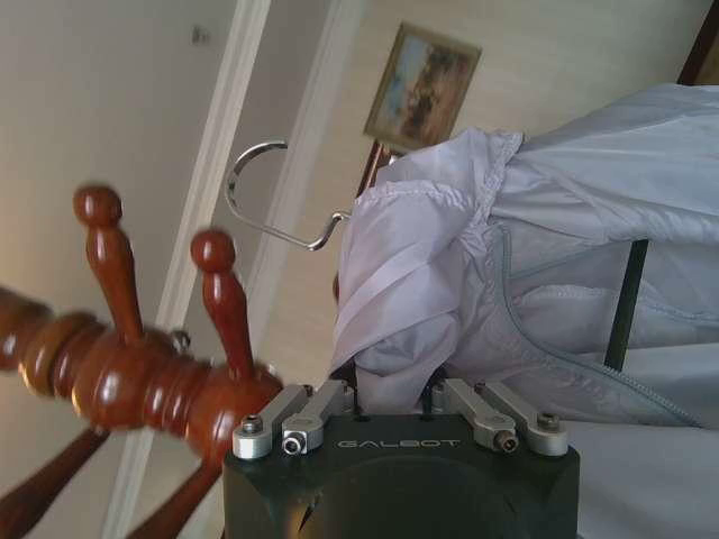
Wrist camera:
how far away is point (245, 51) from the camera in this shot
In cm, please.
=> 233.5 centimeters
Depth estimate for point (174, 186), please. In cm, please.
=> 231.8 centimeters
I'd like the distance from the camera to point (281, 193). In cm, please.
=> 346.9 centimeters
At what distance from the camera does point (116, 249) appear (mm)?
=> 303 millimeters
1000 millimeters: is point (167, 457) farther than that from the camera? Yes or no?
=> Yes
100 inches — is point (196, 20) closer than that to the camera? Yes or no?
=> Yes
